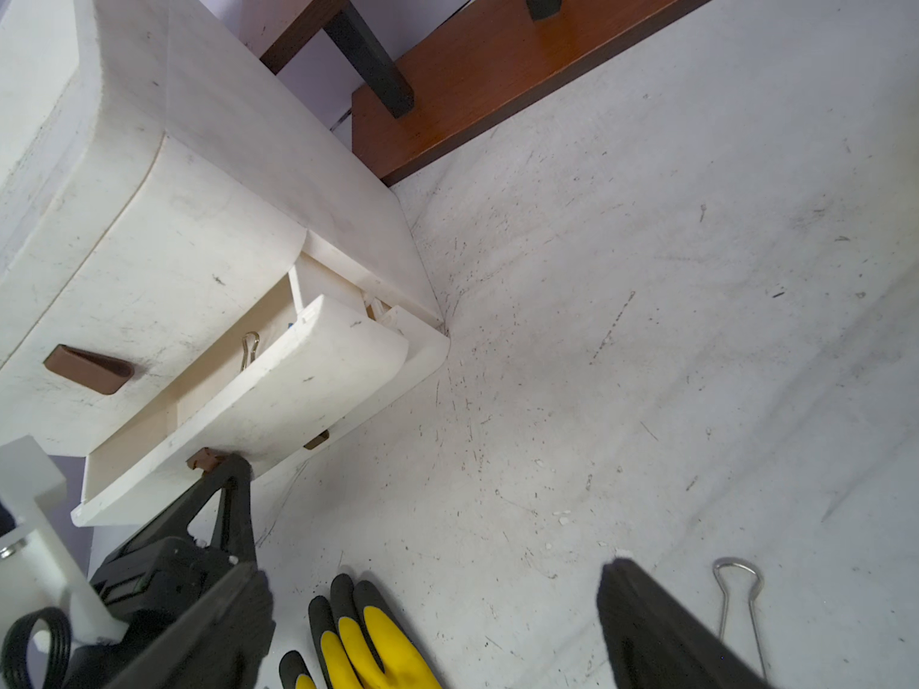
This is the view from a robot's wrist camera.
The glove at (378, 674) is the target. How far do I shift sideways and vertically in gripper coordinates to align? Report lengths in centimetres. Left 3.5 cm; down 21.9 cm
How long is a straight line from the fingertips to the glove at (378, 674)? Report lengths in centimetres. About 24.0 cm
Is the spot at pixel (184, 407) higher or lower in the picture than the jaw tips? Higher
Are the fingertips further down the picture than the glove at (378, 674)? No
